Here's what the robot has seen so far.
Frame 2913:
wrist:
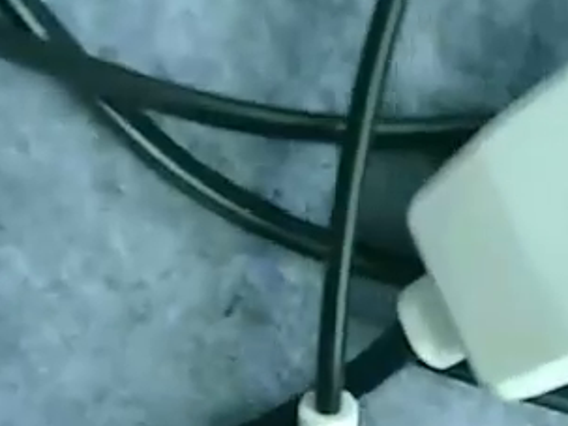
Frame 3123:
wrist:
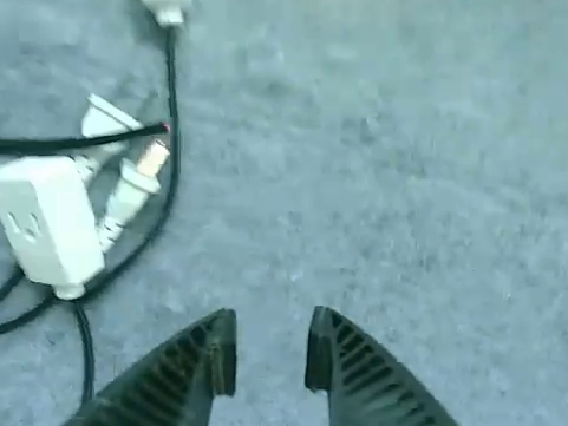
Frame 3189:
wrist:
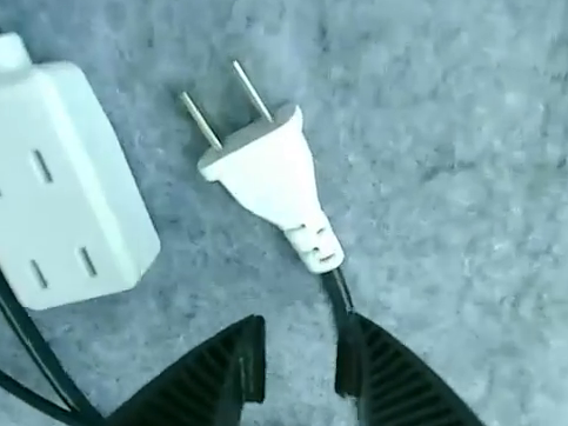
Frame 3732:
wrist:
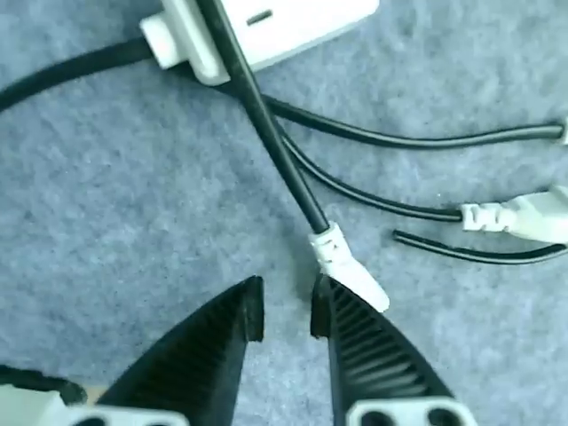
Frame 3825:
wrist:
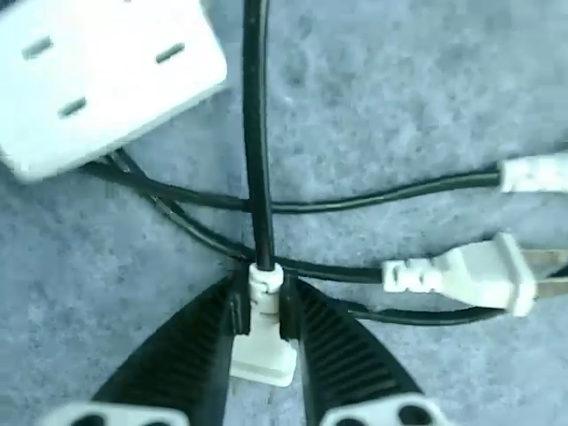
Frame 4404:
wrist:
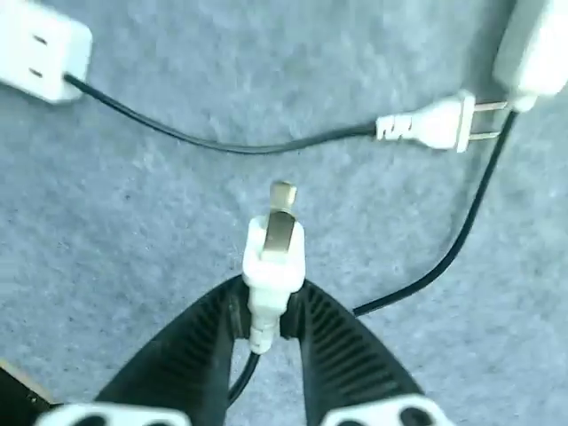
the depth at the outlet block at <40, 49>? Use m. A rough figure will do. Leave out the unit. 0.15
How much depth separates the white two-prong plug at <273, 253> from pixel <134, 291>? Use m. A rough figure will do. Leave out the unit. 0.11
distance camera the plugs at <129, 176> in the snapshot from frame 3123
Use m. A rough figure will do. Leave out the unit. 0.22
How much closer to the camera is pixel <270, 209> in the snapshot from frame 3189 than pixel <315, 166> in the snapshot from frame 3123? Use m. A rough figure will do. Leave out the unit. 0.12
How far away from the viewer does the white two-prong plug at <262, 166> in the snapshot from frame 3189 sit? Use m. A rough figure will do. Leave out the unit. 0.11
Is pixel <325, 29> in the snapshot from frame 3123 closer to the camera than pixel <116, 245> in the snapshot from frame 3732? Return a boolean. false
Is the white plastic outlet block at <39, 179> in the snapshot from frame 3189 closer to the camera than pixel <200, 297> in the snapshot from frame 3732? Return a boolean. true
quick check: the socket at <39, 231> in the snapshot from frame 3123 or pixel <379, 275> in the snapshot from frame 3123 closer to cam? socket at <39, 231> in the snapshot from frame 3123
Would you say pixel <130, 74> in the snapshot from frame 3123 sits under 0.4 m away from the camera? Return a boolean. true
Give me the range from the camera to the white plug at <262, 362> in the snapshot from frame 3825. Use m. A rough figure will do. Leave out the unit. 0.13
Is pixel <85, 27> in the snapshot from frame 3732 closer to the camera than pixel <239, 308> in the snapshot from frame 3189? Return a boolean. true
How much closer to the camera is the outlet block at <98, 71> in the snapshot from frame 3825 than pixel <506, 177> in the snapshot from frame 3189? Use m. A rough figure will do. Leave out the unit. 0.04
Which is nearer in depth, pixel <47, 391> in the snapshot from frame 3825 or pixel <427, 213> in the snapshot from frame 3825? pixel <427, 213> in the snapshot from frame 3825
